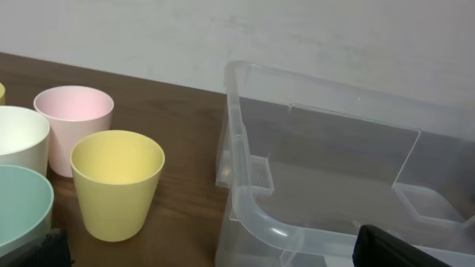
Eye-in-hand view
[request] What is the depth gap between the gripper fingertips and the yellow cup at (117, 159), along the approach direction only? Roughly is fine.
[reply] 183 mm.
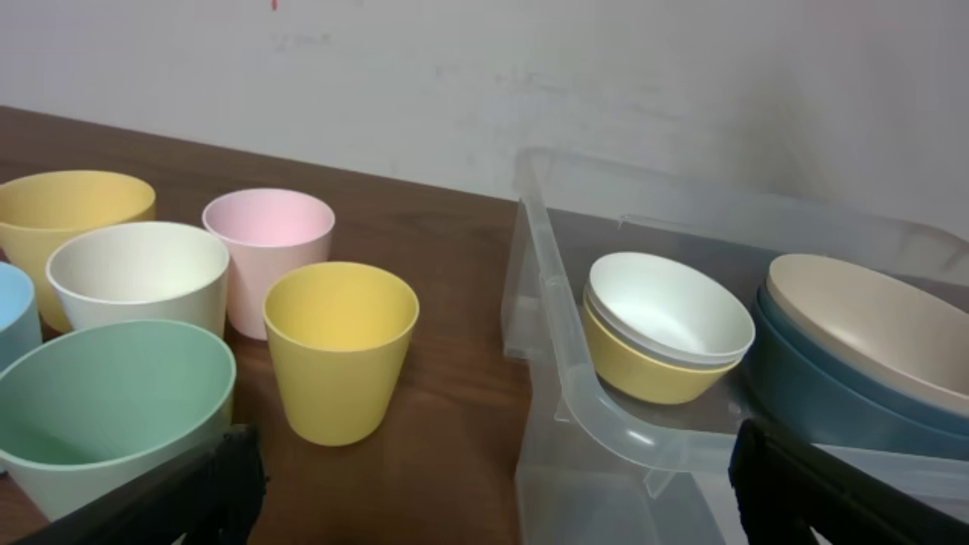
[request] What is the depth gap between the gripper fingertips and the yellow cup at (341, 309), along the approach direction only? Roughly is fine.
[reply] 182 mm.
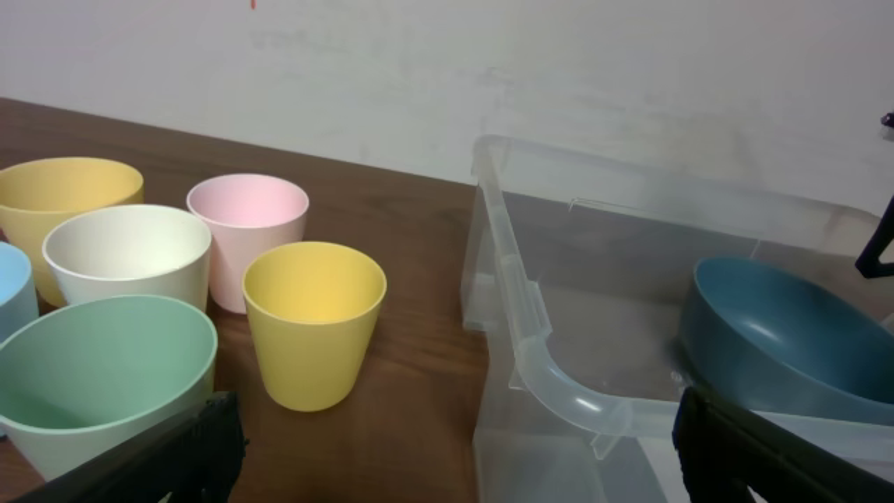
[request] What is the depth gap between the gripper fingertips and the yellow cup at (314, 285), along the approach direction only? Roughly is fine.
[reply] 182 mm.
